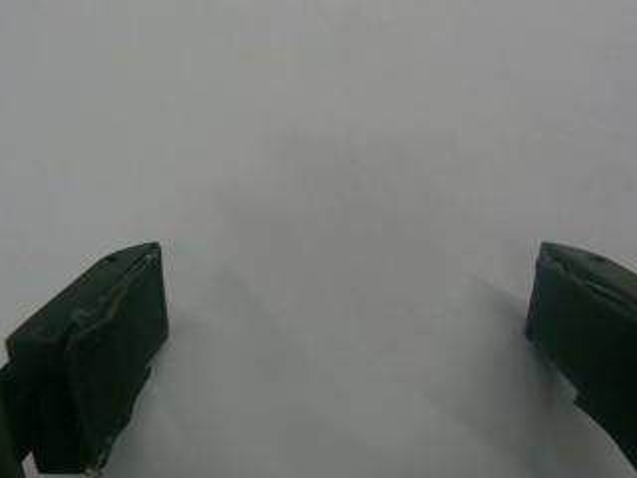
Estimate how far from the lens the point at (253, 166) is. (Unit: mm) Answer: 139 millimetres
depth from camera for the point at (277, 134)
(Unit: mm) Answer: 145 millimetres
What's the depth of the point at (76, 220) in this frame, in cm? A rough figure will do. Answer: 13 centimetres
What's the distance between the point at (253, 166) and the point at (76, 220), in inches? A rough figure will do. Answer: 2 inches
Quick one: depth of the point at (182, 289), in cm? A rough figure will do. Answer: 12 centimetres
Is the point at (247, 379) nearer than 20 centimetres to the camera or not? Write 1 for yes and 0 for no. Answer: 1
